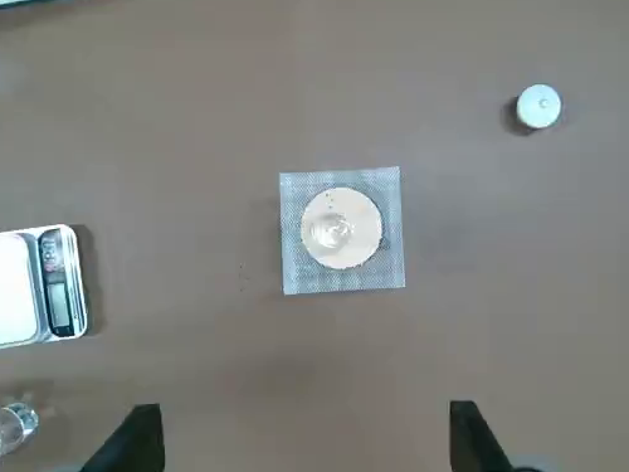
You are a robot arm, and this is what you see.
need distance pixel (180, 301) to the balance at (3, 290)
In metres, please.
Estimated: 0.220 m.
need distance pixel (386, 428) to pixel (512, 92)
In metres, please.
Estimated: 0.460 m.
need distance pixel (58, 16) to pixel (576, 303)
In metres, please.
Estimated: 0.775 m.
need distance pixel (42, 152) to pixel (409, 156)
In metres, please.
Estimated: 0.487 m.
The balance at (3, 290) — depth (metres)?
Roughly 0.631 m from the viewpoint.
